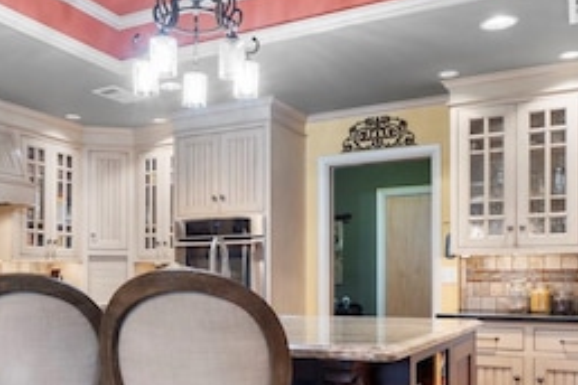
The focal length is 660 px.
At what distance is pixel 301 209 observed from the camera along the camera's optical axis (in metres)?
5.42

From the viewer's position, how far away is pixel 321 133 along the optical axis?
5503 mm

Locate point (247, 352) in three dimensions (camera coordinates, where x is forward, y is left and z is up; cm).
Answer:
(148, 10, -37)

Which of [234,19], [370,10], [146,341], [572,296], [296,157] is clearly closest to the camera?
[146,341]

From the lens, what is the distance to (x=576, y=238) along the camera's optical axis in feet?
14.0

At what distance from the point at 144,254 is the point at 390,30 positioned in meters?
3.03

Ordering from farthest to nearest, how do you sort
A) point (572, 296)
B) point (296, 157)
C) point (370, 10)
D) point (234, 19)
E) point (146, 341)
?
point (296, 157) → point (572, 296) → point (370, 10) → point (234, 19) → point (146, 341)

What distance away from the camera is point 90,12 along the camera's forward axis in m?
3.84

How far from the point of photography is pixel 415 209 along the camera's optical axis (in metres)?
7.27

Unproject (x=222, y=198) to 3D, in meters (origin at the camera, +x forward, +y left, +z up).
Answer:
(5.05, 0.52, -0.06)

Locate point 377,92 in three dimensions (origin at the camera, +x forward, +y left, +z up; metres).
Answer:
(4.87, -0.60, 0.68)

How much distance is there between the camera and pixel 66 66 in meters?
4.02

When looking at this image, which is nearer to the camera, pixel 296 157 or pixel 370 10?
pixel 370 10

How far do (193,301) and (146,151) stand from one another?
4464mm

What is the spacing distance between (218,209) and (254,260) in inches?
20.1

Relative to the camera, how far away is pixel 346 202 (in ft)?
24.5

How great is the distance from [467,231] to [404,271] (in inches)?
104

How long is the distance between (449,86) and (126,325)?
11.9 feet

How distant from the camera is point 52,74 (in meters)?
4.19

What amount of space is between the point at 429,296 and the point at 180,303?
5821mm

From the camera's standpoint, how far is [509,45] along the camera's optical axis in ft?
13.1

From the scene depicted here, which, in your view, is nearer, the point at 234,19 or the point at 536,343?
the point at 234,19

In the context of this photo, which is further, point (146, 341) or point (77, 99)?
point (77, 99)
